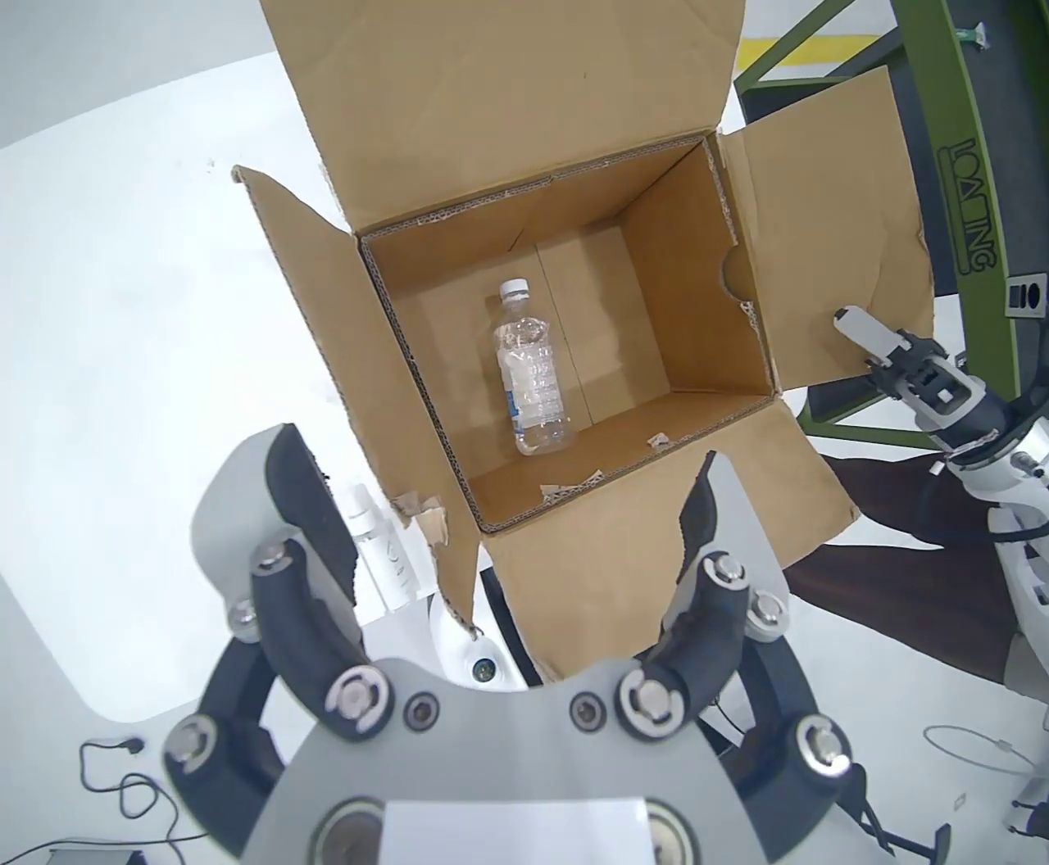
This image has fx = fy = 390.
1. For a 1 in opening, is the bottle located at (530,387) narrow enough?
nope
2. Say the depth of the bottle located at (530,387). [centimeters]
41.1 cm
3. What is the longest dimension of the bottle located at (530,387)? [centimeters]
18.1 cm
